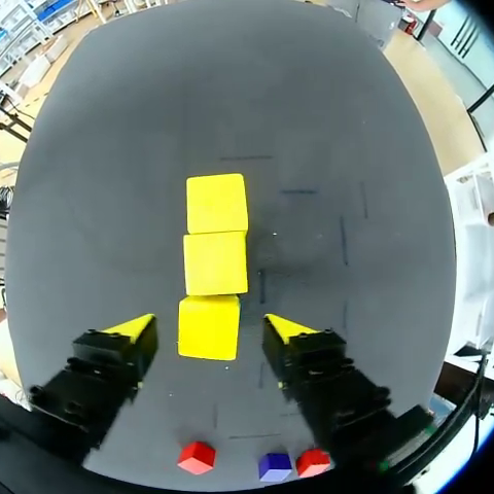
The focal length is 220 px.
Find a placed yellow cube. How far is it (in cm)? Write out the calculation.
Position in the image: (214, 256)
Edges: (214, 233), (217, 294)
Size in pixels = √((217 − 214)² + (294 − 233)²) = 61 px
Physical size ≈ 2.9 cm
Distance = focal length × physical size / size in pixels = 220 × 2.9 / 61 = 10.5 cm
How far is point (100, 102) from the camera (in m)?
0.23
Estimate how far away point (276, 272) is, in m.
0.19
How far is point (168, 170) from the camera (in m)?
0.21
